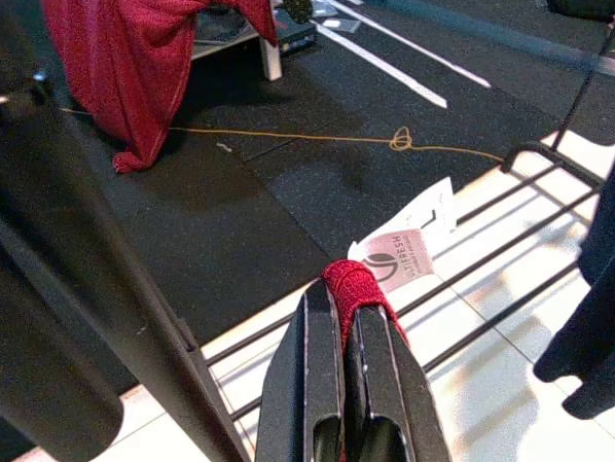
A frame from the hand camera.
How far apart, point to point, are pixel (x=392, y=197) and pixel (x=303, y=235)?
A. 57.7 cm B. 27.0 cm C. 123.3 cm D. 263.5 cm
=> B. 27.0 cm
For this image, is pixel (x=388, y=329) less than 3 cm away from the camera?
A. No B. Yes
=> A. No
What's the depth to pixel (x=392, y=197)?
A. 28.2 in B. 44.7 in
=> B. 44.7 in
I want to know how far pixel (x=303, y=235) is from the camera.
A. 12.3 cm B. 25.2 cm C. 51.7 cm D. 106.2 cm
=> D. 106.2 cm
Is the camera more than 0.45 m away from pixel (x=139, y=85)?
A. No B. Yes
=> B. Yes
